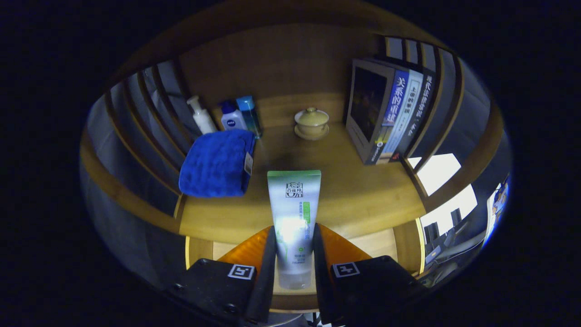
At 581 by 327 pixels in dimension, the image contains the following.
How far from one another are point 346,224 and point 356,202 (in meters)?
0.065

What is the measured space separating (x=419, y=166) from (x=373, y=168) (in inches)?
5.38

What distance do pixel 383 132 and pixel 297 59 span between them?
0.306 metres

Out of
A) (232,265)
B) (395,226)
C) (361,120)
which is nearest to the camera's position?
(232,265)

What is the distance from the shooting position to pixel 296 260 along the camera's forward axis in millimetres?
114

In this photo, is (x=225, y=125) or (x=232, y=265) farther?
(x=225, y=125)

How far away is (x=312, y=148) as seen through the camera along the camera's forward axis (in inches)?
16.49

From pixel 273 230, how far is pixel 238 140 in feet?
0.970

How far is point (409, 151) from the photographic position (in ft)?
1.021

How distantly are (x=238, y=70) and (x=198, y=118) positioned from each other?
0.663 ft

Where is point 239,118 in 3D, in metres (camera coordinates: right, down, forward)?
(-0.160, -0.170, 0.389)

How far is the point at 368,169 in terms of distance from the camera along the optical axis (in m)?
0.361

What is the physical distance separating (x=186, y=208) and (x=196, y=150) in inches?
7.28

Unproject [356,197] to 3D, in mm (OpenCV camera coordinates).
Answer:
(147, 75, 322)

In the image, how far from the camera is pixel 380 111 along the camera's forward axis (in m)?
0.243

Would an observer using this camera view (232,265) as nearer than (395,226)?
Yes

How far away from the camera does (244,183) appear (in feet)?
1.081

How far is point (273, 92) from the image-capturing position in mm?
383

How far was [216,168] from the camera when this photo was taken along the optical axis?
315 mm

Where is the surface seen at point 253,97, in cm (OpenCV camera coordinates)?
(-12.5, -24.8, 39.0)

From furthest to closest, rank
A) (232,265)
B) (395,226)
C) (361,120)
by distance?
1. (361,120)
2. (395,226)
3. (232,265)

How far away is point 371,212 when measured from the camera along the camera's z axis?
11.51 inches

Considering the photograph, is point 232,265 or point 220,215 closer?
point 232,265
